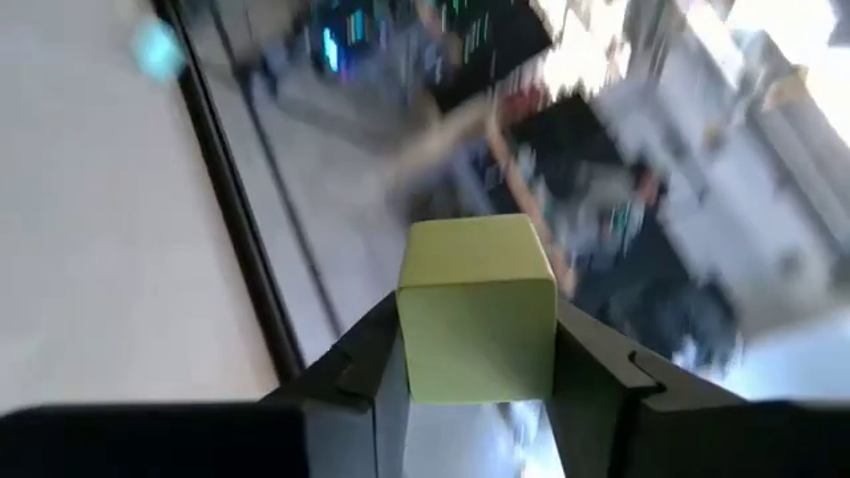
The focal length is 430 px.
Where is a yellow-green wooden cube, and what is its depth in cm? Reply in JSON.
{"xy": [478, 323], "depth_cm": 8.4}
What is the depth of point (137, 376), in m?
0.290
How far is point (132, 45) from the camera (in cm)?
42.1
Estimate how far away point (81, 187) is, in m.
0.315
